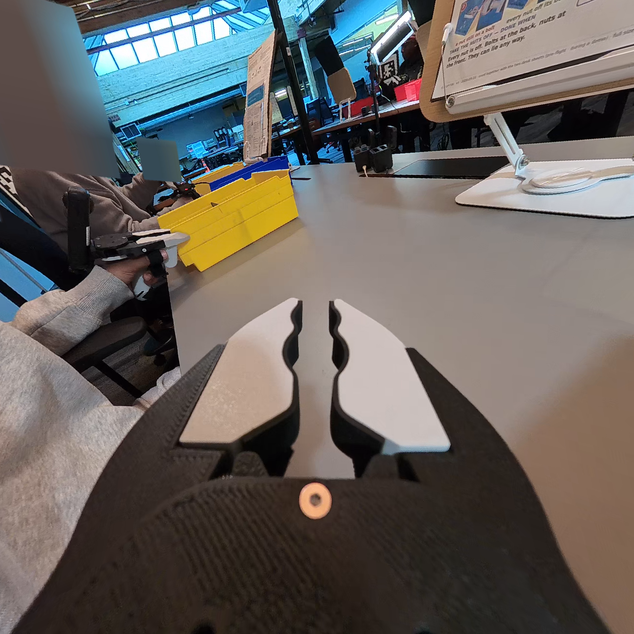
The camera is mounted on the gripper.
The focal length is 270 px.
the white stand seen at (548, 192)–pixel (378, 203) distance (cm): 27.2
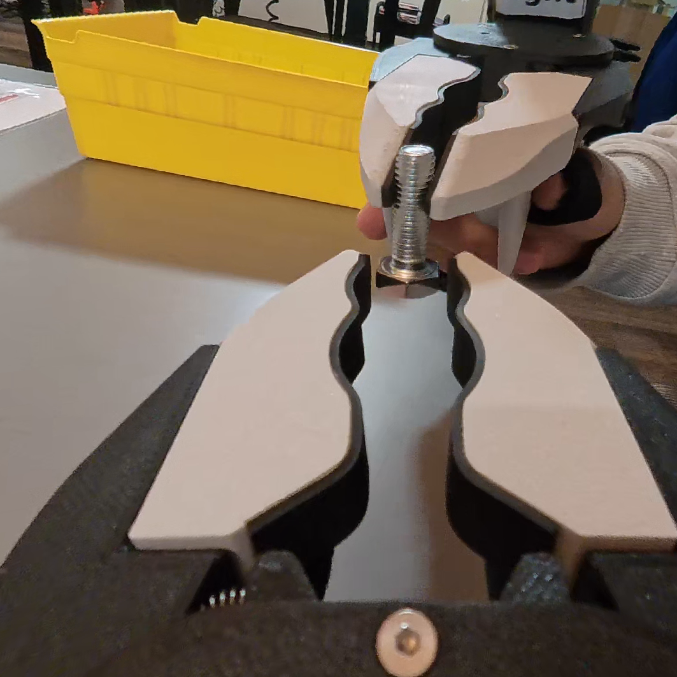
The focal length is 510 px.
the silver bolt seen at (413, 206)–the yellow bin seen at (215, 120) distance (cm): 33.9
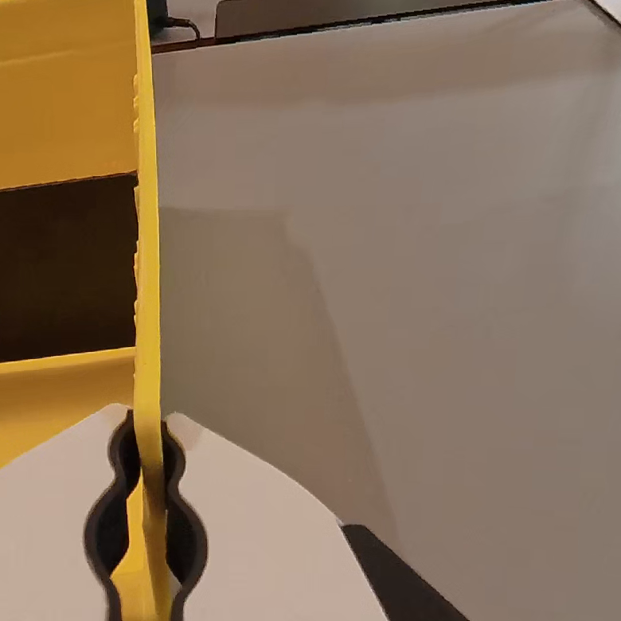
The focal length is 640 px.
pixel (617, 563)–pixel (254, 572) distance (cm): 15.9
